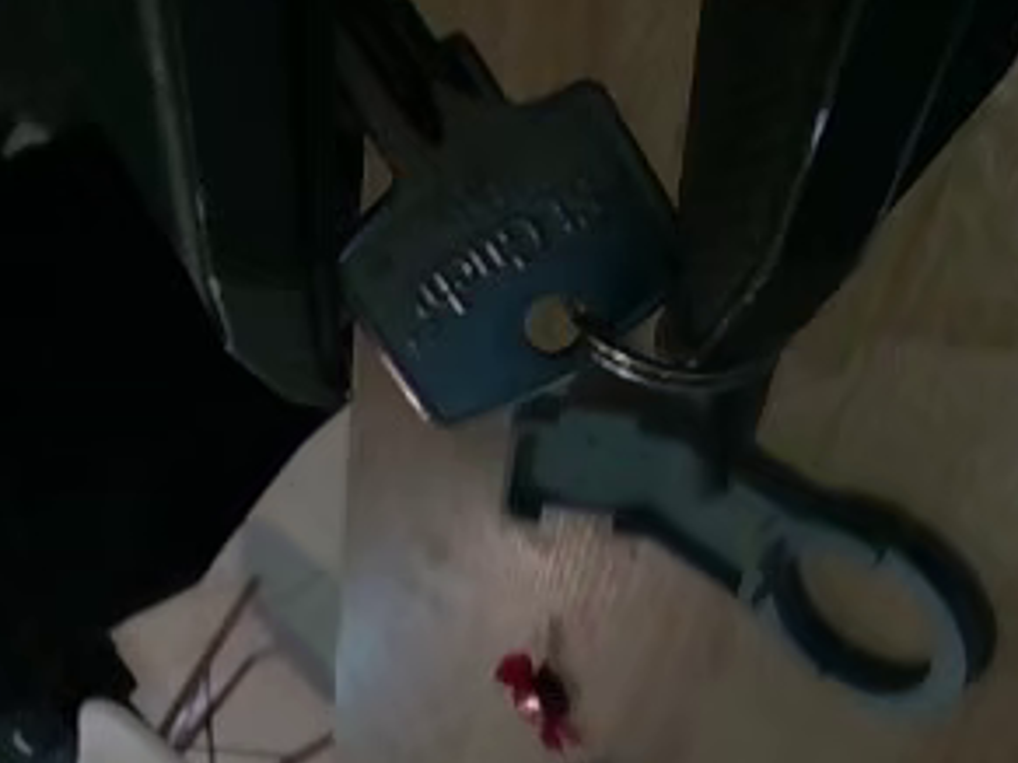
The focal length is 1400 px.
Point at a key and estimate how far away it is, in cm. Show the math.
Position in the image: (495, 278)
Endpoints: (374, 10), (576, 370)
Size in the image = √((576 − 374)² + (370 − 10)²) = 413 px
Real size ≈ 3.0 cm
Distance = focal length × real size ÷ size in the image = 1400 × 3.0 ÷ 413 = 10.2 cm
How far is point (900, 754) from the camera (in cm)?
40.2
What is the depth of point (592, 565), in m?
0.46
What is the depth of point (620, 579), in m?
0.45
